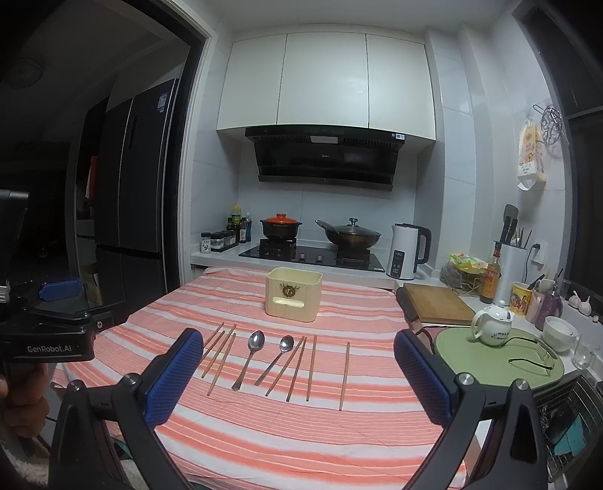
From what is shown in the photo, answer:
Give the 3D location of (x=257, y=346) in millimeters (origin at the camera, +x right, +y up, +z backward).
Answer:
(-98, -209, -533)

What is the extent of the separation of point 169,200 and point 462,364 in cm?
131.1

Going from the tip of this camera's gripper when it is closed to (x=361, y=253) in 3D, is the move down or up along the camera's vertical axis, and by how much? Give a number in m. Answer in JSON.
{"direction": "up", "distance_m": 0.073}

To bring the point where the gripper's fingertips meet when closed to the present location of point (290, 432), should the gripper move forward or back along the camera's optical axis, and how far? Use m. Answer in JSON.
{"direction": "forward", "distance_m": 0.171}

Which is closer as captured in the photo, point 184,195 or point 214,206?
point 184,195

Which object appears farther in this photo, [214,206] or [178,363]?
[214,206]

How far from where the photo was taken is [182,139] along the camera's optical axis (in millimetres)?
950

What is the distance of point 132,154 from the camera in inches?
41.45

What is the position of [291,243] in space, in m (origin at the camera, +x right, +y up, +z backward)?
(-0.035, 0.101, -1.362)

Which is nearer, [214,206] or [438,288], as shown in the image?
[438,288]

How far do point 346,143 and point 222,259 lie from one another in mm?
945

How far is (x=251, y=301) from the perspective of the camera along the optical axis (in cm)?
79.7

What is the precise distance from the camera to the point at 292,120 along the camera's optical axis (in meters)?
1.095

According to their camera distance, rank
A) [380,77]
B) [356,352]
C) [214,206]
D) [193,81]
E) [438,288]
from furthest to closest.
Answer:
[214,206], [380,77], [193,81], [438,288], [356,352]

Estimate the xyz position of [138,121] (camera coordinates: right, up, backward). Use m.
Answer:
(-1.002, 0.875, -1.000)

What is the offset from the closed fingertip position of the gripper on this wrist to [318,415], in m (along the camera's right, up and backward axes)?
(0.037, -0.239, -0.215)

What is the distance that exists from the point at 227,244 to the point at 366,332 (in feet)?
3.302

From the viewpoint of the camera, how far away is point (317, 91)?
3.376 ft

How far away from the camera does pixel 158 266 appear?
113.8cm

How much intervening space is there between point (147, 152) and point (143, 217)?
390 mm

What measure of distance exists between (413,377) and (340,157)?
139.2 centimetres

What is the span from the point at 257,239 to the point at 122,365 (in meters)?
1.370

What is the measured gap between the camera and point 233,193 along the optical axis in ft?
5.134

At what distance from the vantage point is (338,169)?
52.44 inches

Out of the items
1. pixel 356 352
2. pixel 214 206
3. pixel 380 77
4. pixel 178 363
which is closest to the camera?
pixel 178 363

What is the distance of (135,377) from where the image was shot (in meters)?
0.065

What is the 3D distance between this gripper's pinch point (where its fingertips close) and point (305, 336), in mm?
511
